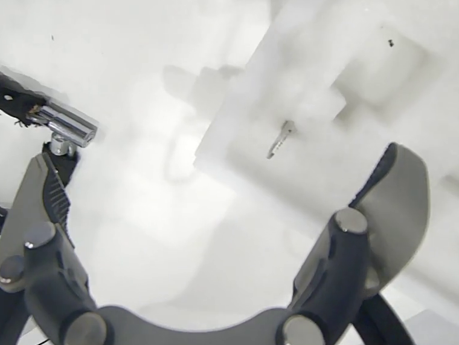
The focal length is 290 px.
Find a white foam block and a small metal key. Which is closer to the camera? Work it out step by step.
White foam block: pixel (435, 84), depth ≈ 14.2 cm
Small metal key: pixel (278, 138), depth ≈ 17.7 cm
Depths: 14.2 < 17.7
Closer: white foam block
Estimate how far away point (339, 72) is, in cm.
15.2
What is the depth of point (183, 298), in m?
0.329
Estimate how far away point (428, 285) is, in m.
0.193
